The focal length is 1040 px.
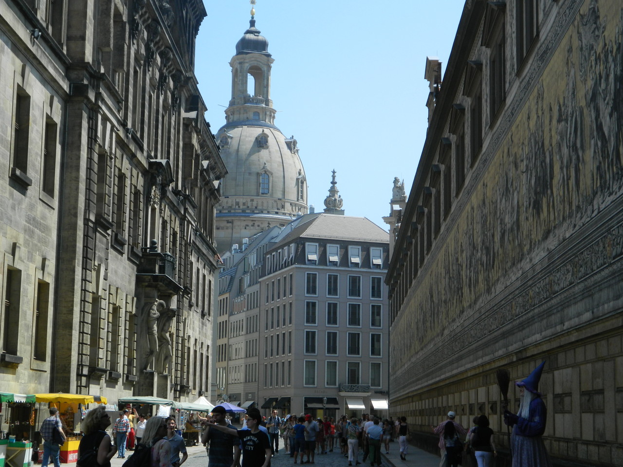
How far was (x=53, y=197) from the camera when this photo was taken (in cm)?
3097

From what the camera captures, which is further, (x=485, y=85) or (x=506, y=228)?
(x=485, y=85)

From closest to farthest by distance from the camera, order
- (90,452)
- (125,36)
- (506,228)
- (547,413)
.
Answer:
(90,452) → (547,413) → (506,228) → (125,36)

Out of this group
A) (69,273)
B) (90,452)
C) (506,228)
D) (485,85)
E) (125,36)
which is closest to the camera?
(90,452)

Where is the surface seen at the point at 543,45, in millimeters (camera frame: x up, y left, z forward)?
(3340, -4129, 18438)

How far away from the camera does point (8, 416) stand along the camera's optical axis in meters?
27.7

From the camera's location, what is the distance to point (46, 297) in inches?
1206

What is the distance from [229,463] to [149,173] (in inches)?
1228

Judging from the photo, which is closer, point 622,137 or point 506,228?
point 622,137

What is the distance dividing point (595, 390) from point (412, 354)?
41338mm

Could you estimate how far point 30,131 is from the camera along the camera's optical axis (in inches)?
1109

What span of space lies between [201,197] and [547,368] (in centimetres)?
4815

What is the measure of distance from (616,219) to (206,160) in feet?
174

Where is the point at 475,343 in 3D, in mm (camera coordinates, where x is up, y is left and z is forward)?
(-2957, -4407, 27781)

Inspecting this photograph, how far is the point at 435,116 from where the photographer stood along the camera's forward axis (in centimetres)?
3872

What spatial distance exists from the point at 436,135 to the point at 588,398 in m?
25.5

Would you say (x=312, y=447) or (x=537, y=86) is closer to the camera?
(x=537, y=86)

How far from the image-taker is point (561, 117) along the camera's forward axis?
16.7 metres

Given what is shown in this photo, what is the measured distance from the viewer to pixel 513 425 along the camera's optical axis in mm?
13773

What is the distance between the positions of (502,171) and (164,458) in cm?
1250

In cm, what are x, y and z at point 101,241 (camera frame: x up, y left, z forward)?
(-26, 730, 3609)

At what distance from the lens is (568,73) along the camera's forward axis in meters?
16.3

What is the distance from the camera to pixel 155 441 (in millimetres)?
12500
